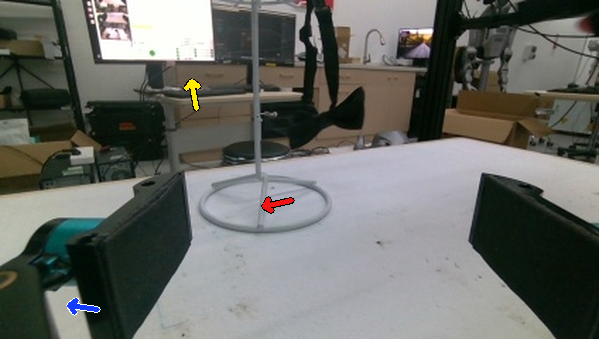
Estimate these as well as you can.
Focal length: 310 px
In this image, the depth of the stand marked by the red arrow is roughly 1.0 feet.
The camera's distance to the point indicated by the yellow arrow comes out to 8.0 feet.
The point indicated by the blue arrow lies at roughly 0.6 feet from the camera.
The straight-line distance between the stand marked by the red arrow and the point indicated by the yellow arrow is 7.9 feet.
